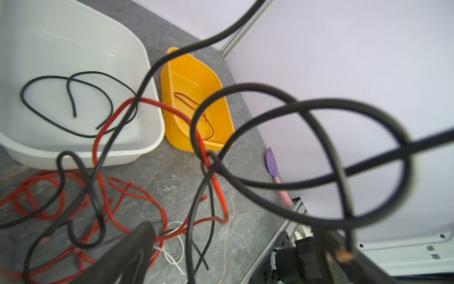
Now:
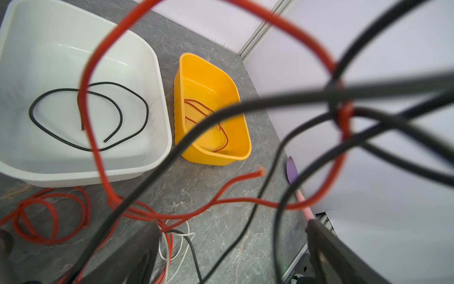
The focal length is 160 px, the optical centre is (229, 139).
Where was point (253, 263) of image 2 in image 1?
[239, 239]
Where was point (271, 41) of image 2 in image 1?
[252, 40]
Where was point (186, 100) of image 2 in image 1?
[174, 93]
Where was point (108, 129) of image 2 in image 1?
[100, 117]
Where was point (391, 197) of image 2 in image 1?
[351, 179]
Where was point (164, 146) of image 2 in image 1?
[157, 133]
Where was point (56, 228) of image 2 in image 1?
[57, 208]
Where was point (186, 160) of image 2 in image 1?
[176, 148]
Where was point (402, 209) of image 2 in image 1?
[360, 189]
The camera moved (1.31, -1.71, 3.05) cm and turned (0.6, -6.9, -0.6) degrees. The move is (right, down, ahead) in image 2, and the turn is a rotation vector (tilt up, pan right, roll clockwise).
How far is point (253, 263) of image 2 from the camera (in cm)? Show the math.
Match in image 1: (239, 239)
Lens distortion: small, but non-square pixels can throw off triangulation
Depth by eye ≈ 30.5 cm
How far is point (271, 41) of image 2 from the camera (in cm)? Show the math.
Match in image 1: (252, 40)
Lens distortion: small, but non-square pixels can throw off triangulation
Depth by eye ≈ 69.1 cm
